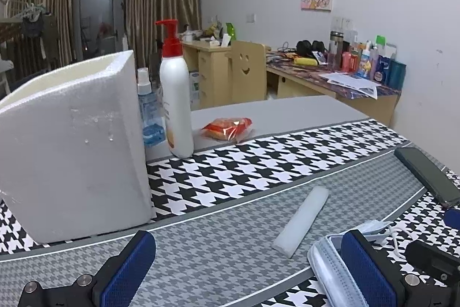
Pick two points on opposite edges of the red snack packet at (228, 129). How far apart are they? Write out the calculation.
True span ≈ 8.3 cm
Edge pixels: (202, 129), (250, 129)
Span in pixels = 250 - 202 = 48 px
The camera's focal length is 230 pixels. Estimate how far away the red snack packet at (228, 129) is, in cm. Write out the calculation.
Depth = focal length · true span / span in pixels = 230 · 8.3 / 48 = 39.8 cm
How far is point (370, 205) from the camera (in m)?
0.262
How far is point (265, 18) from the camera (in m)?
1.737
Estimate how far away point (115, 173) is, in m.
0.174
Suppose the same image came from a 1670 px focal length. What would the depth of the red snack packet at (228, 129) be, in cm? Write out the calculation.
Depth = focal length · true span / span in pixels = 1670 · 8.3 / 48 = 288.8 cm
